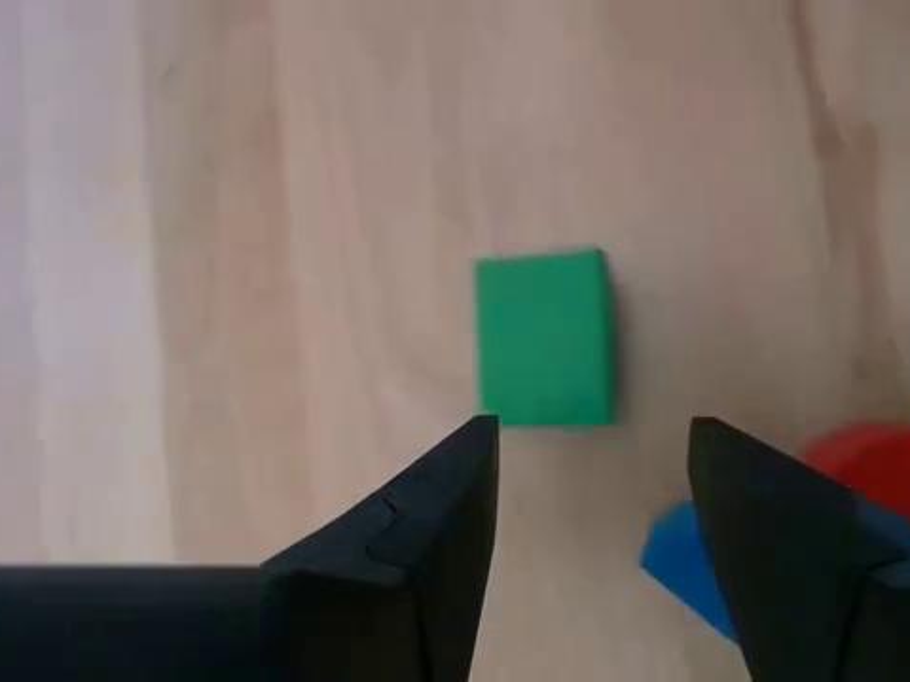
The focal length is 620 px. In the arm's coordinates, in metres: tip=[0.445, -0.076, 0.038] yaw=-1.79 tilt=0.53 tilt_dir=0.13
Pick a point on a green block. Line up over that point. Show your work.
Green block: at (543, 338)
Spot straight below the gripper: (613, 448)
Offset right in the picture ≈ -0.012 m
Offset up in the picture ≈ 0.024 m
Picture right, in the arm's axes = (cos(yaw), sin(yaw)) = (cos(-1.79), sin(-1.79)) = (-0.217, -0.976)
Picture up, in the arm's axes = (-sin(yaw), cos(yaw)) = (0.976, -0.217)
Move = offset right × picture right + offset up × picture up = -0.012 × (-0.217, -0.976) + 0.024 × (0.976, -0.217) = (0.026, 0.007) m
Target = tip + move = (0.445, -0.076) + (0.026, 0.007) = (0.471, -0.069) m
Length of the move = √(0.026² + 0.007²) = 0.027 m
Already lined up (within 0.02 m)? 0.027 ≥ 0.02, so no
